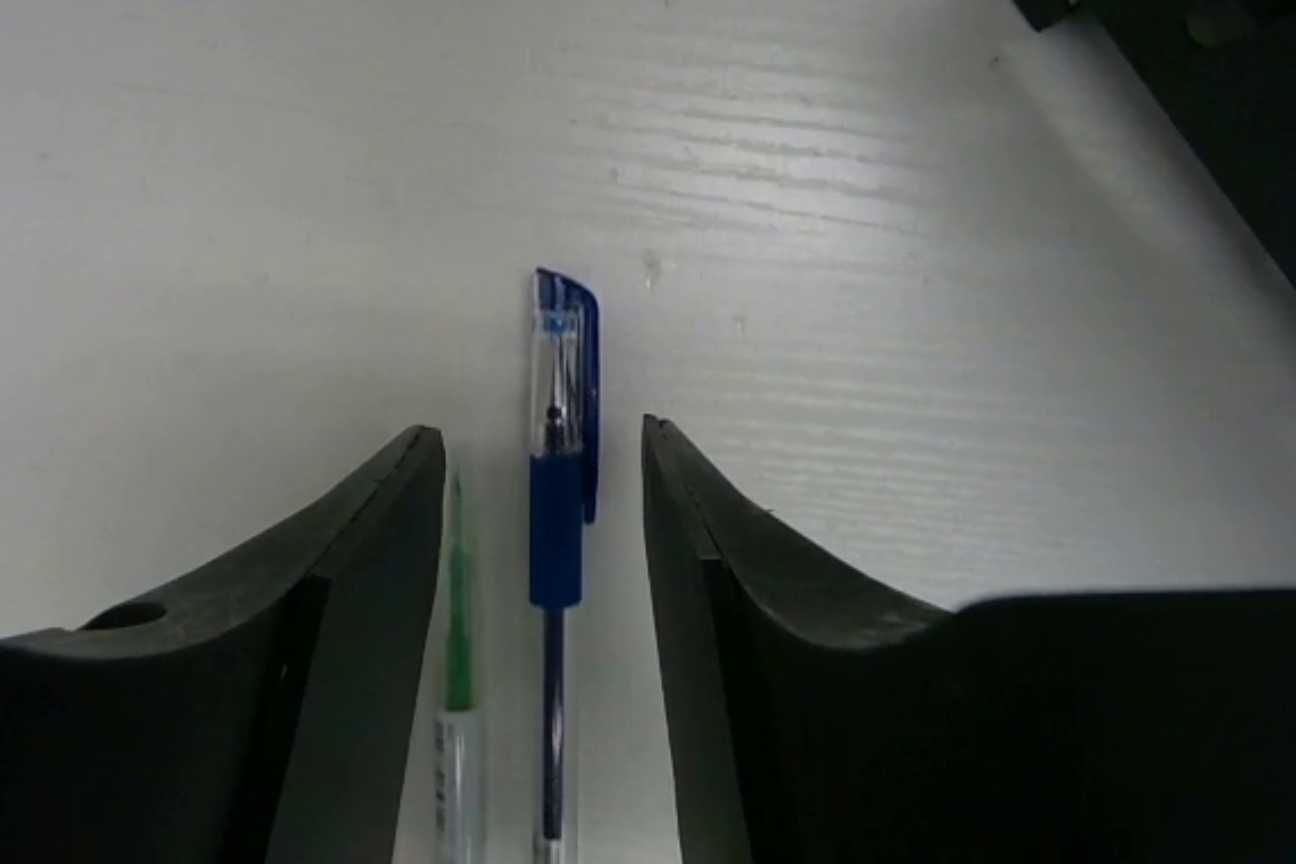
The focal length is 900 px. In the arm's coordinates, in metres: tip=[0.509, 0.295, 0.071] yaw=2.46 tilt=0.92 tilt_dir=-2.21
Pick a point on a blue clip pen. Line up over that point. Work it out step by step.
Blue clip pen: pixel (565, 308)
Going straight down, the gripper lands at: (556, 428)
Offset right in the image ≈ 0.002 m
Offset up in the image ≈ 0.024 m
Image right, in the arm's axes = (cos(yaw), sin(yaw)) = (cos(2.46), sin(2.46)) = (-0.777, 0.630)
Image up, in the arm's axes = (-sin(yaw), cos(yaw)) = (-0.630, -0.777)
Move = offset right × image right + offset up × image up = 0.002 × (-0.777, 0.630) + 0.024 × (-0.630, -0.777) = (-0.017, -0.017) m
New position = tip + move = (0.509, 0.295) + (-0.017, -0.017) = (0.492, 0.278) m
Length of the move = √((-0.017)² + (-0.017)²) = 0.024 m
Lined up to begin with (within 0.02 m)? 0.024 ≥ 0.02, so no
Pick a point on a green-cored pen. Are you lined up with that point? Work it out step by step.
Green-cored pen: pixel (460, 721)
Going straight down, the gripper lands at: (556, 428)
Offset right in the image ≈ -0.021 m
Offset up in the image ≈ -0.060 m
Image right, in the arm's axes = (cos(yaw), sin(yaw)) = (cos(2.46), sin(2.46)) = (-0.777, 0.630)
Image up, in the arm's axes = (-sin(yaw), cos(yaw)) = (-0.630, -0.777)
Move = offset right × image right + offset up × image up = -0.021 × (-0.777, 0.630) + (-0.060) × (-0.630, -0.777) = (0.054, 0.033) m
New position = tip + move = (0.509, 0.295) + (0.054, 0.033) = (0.563, 0.328) m
Length of the move = √(0.054² + 0.033²) = 0.063 m
Lined up (within 0.02 m)? 0.063 ≥ 0.02, so no
